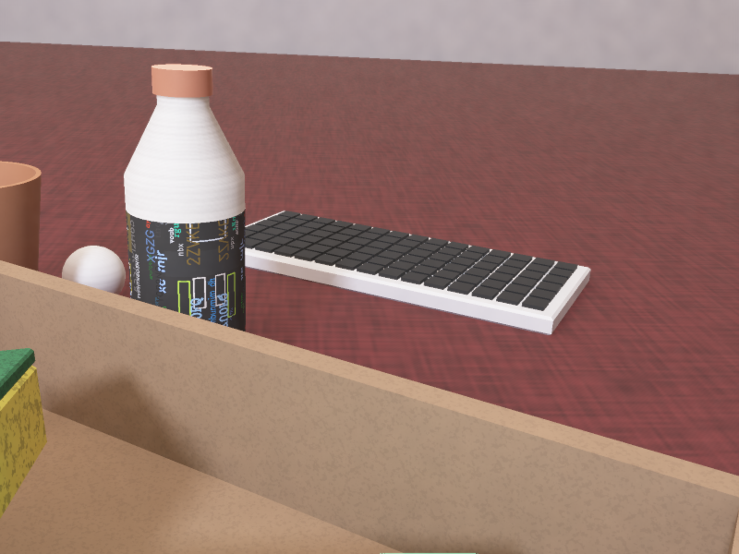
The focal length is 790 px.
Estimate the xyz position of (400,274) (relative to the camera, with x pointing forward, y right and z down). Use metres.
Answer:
(0.610, 0.024, -0.002)

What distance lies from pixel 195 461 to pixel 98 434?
6.2 centimetres

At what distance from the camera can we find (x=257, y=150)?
1127 mm

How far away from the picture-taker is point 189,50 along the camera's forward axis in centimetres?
269.2

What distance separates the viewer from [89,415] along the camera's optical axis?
40.4cm

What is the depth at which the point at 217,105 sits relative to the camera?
59.57 inches

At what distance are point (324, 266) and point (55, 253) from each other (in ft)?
0.763

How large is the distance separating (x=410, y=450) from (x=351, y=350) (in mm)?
208

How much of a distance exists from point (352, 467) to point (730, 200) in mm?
808

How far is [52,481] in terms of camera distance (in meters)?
0.362

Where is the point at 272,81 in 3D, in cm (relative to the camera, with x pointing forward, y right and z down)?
(193.6, -23.9, -47.9)

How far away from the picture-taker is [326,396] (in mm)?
324

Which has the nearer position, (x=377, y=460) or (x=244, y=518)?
(x=377, y=460)

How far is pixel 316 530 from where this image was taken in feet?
1.111

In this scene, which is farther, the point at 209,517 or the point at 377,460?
the point at 209,517

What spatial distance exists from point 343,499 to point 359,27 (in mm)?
2579

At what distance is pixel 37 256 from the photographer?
49.3 centimetres

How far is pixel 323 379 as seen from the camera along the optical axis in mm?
323

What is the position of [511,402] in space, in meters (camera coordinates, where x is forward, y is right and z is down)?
(0.461, 0.083, 0.073)

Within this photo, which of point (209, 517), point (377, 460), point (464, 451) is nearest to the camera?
point (464, 451)

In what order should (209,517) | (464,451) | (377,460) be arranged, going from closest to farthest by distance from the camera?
(464,451), (377,460), (209,517)

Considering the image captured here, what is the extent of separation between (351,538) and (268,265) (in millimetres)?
340
